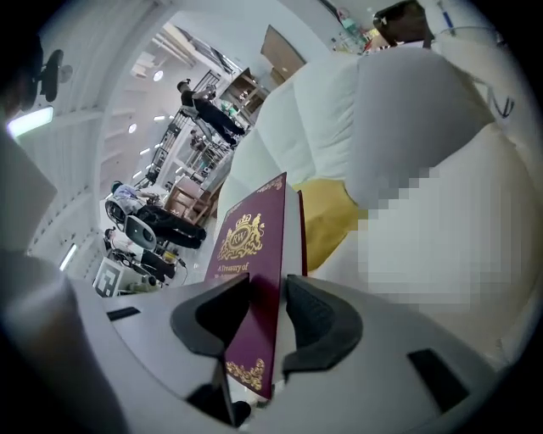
Ranking point (324, 131) and point (254, 172) by depth, the farther comes out as point (254, 172).
The camera sees point (336, 153) at a depth of 300 mm.
Along the optical axis, point (240, 180) is offset behind point (295, 103) by 271 mm.
